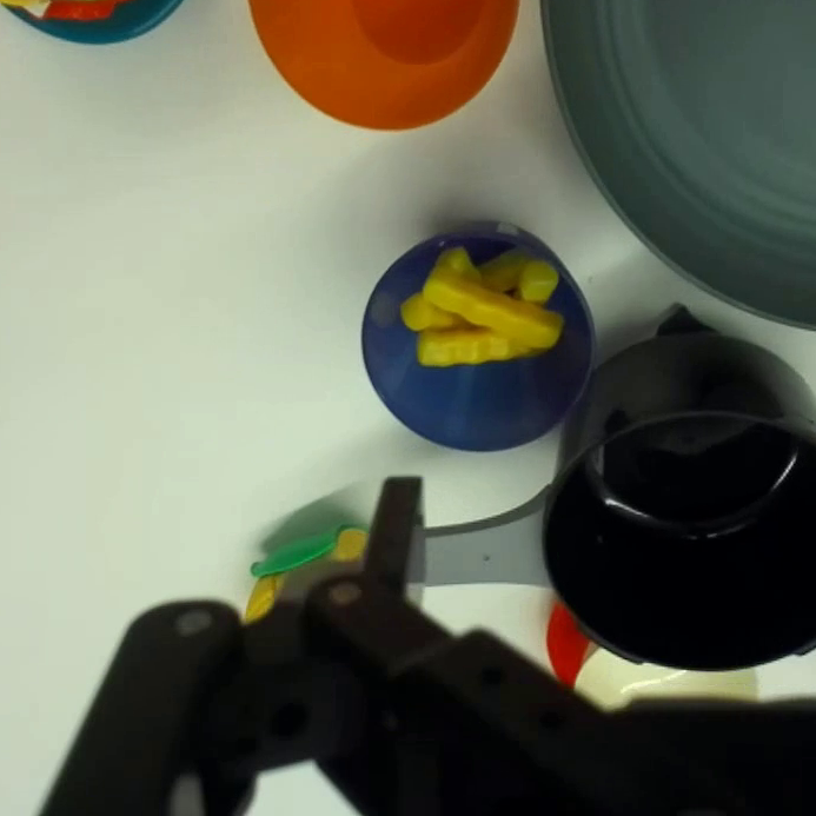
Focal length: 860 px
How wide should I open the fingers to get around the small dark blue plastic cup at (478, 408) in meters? Roughly 0.09 meters
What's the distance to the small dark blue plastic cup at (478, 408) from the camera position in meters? Roughly 0.35 meters
